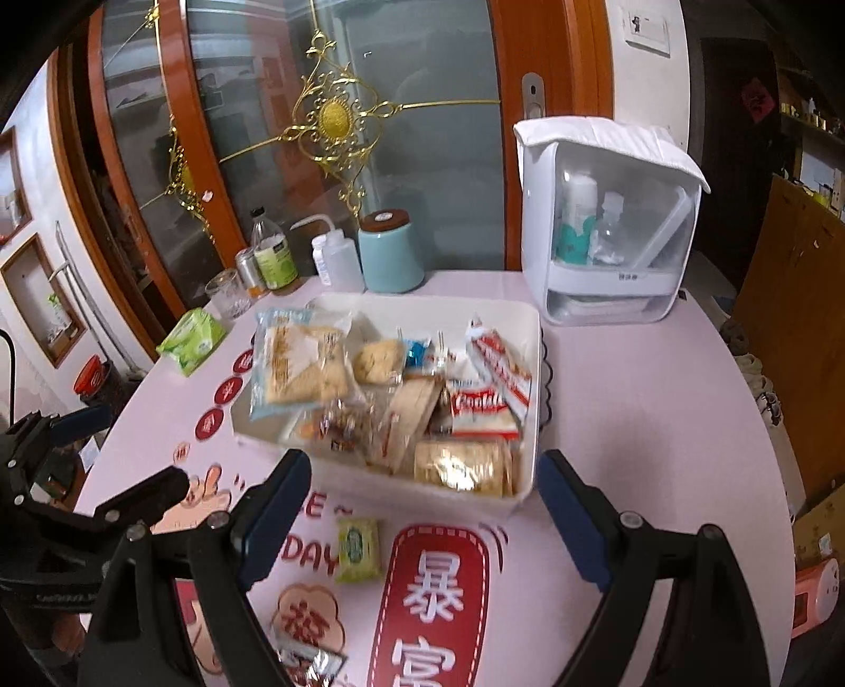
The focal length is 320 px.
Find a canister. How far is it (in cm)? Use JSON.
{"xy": [388, 259], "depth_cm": 51.0}
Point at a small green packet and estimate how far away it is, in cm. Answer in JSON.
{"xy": [359, 550], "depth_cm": 25.5}
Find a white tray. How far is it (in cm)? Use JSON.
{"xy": [531, 423], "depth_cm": 26.6}
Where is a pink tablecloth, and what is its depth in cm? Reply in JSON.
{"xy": [634, 423], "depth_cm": 32.1}
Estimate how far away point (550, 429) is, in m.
0.338
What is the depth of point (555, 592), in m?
0.216
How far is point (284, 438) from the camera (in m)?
0.367
